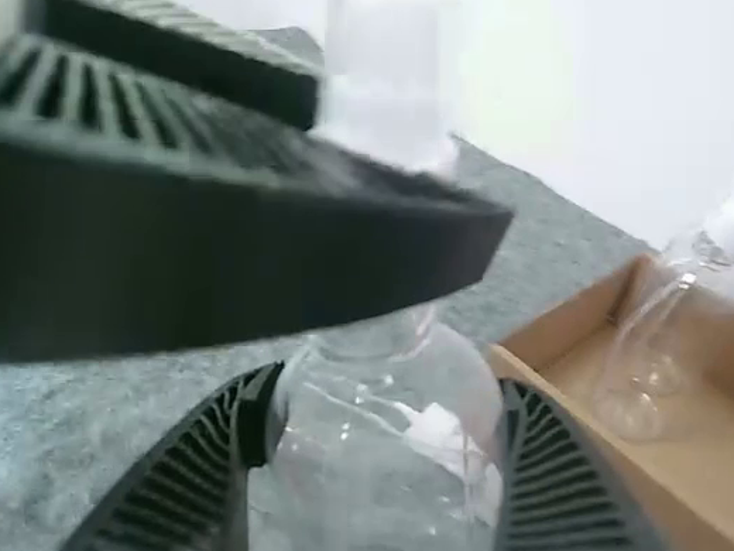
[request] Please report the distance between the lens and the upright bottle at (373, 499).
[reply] 11.2cm
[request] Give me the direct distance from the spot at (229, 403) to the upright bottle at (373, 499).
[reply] 3.0cm
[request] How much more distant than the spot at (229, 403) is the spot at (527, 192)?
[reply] 40.4cm
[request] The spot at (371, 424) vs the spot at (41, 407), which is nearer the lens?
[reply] the spot at (371, 424)
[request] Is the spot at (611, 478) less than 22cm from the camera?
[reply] yes
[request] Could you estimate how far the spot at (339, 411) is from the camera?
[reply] 10.8cm
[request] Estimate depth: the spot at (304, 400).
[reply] 11.0cm
